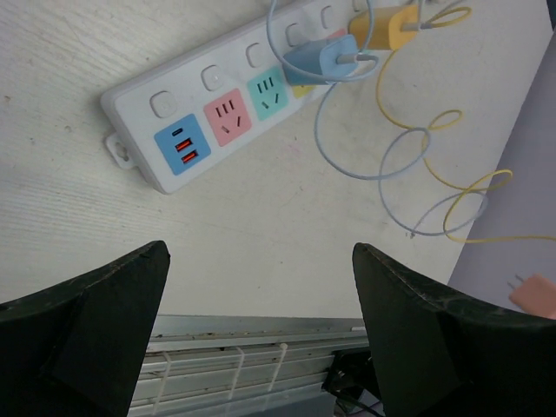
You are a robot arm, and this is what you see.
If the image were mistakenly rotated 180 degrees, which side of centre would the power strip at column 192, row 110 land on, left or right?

Right

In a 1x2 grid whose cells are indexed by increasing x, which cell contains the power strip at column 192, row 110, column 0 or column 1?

Column 0

